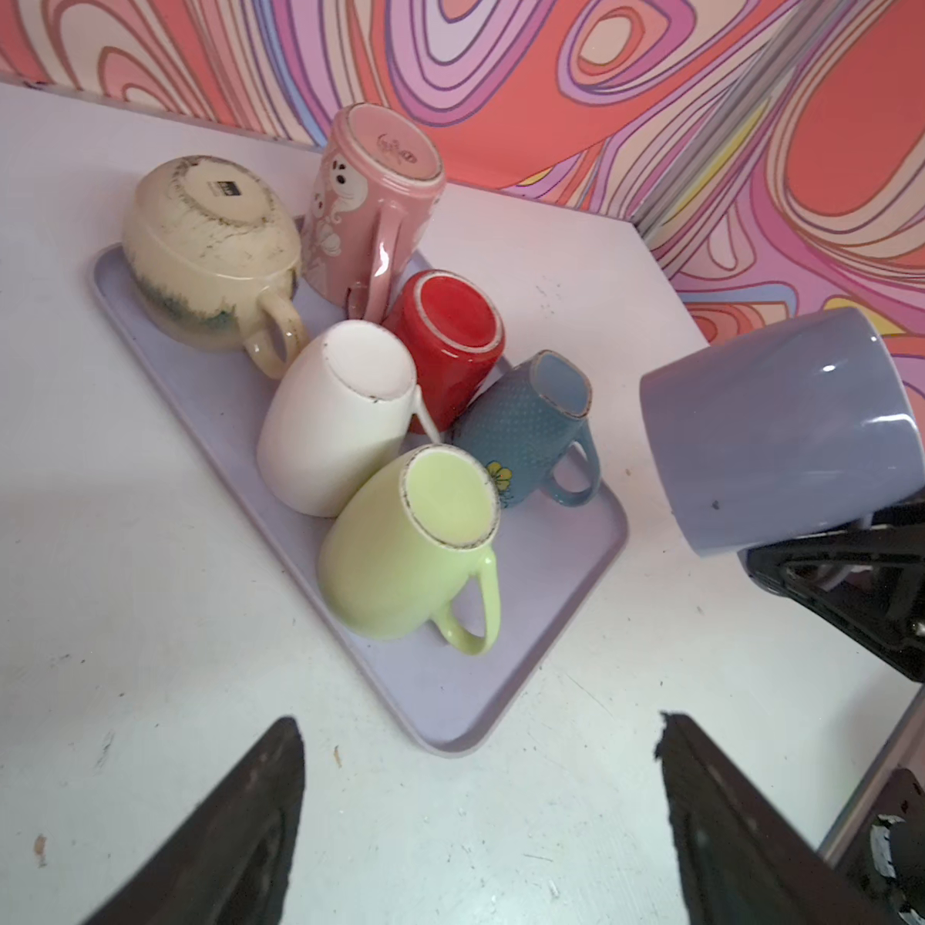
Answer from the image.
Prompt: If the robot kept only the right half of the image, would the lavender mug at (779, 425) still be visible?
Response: yes

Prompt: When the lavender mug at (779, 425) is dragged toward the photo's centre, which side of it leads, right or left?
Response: left

